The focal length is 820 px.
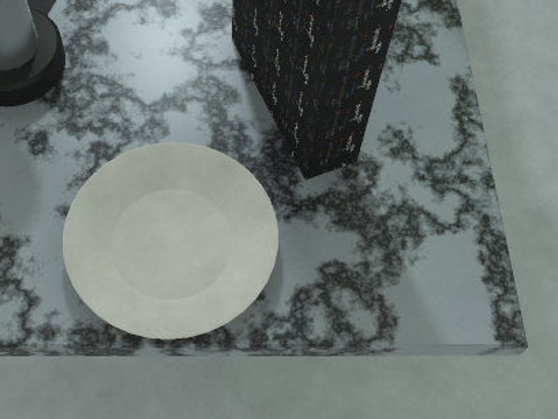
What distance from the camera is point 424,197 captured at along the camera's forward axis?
79.6 centimetres

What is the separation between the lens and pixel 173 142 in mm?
781

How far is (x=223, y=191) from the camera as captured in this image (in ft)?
2.540

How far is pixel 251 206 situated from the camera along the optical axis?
2.502 ft

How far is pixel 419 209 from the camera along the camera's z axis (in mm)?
790

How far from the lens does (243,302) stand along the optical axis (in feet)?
2.343

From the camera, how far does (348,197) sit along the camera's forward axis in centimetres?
79.1

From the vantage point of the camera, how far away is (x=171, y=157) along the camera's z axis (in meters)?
0.780

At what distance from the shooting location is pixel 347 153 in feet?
2.570
